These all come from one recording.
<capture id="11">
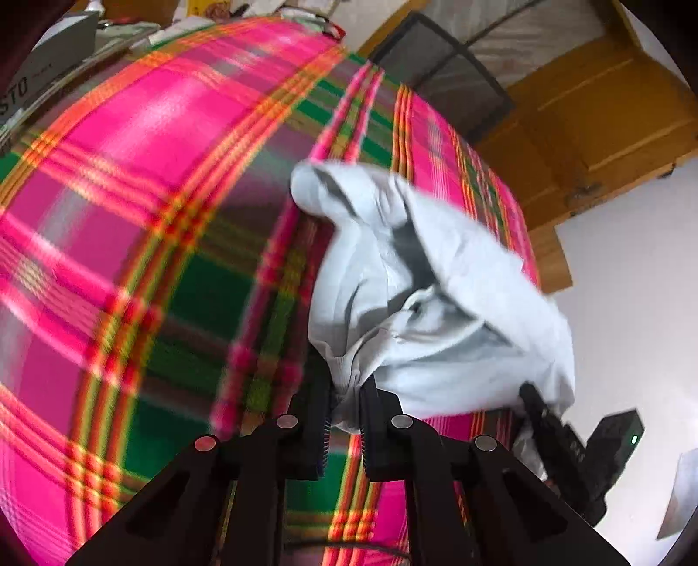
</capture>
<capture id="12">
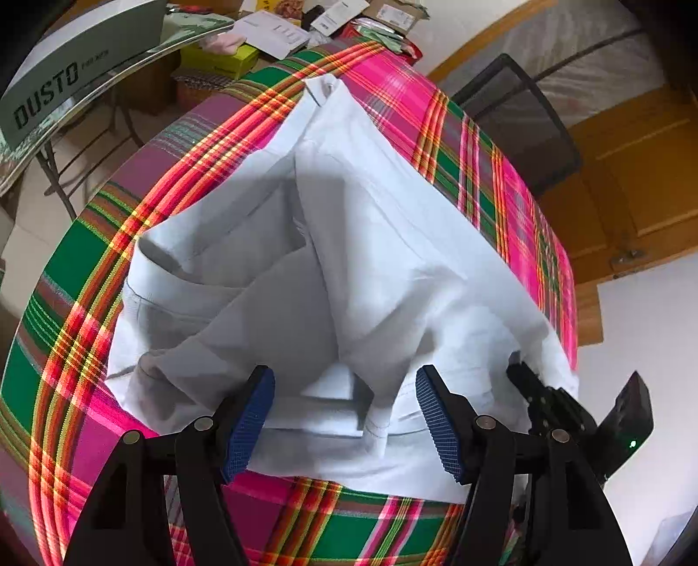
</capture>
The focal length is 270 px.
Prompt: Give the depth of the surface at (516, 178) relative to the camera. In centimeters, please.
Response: 40.7 centimeters

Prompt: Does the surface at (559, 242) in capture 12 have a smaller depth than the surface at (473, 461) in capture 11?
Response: No

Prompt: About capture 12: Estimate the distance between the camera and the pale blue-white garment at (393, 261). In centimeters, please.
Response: 16.2 centimeters

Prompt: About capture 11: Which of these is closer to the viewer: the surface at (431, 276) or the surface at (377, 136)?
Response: The surface at (431, 276)

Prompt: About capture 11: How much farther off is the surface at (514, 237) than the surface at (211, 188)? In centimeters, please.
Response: 31.0 centimeters

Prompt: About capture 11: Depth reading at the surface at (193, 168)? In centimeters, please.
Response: 13.3 centimeters

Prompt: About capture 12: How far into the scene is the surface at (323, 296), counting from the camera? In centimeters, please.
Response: 13.5 centimeters

